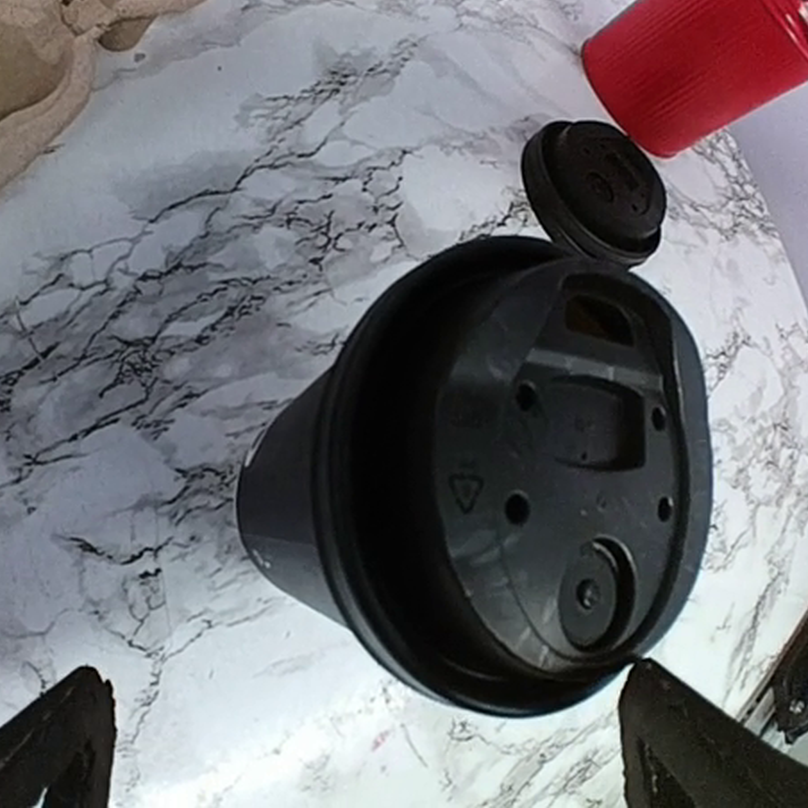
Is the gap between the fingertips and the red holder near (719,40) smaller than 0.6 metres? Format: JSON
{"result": true}
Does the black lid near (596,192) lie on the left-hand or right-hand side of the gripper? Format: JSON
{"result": "right"}
